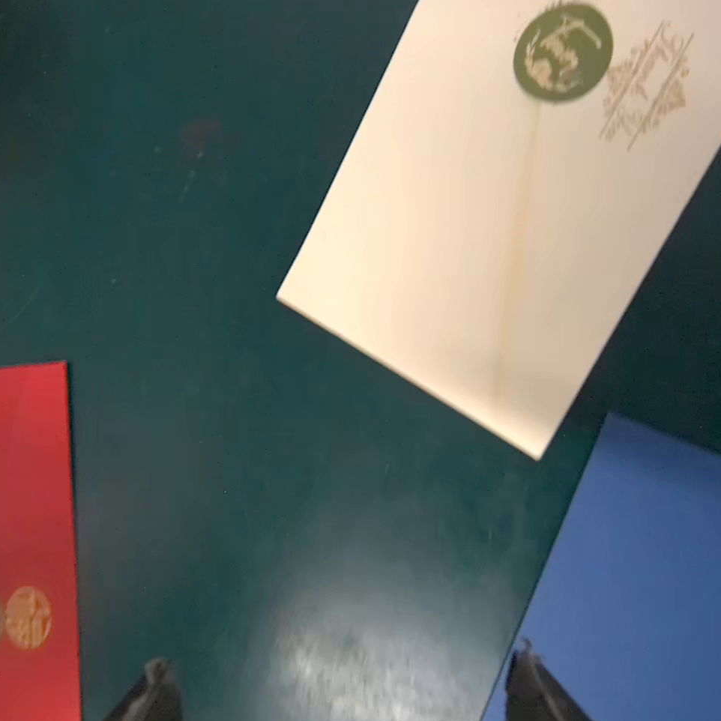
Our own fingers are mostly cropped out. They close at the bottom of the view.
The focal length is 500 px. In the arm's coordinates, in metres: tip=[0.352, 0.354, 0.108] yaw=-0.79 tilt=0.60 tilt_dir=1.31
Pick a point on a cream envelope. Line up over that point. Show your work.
Cream envelope: pixel (519, 220)
Spot straight below the gripper: (415, 568)
Gap right in the image ≈ 0.036 m
Gap up in the image ≈ 0.112 m
Image right, in the arm's axes = (cos(yaw), sin(yaw)) = (cos(-0.79), sin(-0.79)) = (0.704, -0.710)
Image up, in the arm's axes = (-sin(yaw), cos(yaw)) = (0.710, 0.704)
Move = gap right × image right + gap up × image up = 0.036 × (0.704, -0.710) + 0.112 × (0.710, 0.704) = (0.105, 0.053) m
Goal = tip + move = (0.352, 0.354) + (0.105, 0.053) = (0.457, 0.407) m
Distance to move = √(0.105² + 0.053²) = 0.118 m
Lined up before moving (within 0.02 m)? 0.118 ≥ 0.02, so no
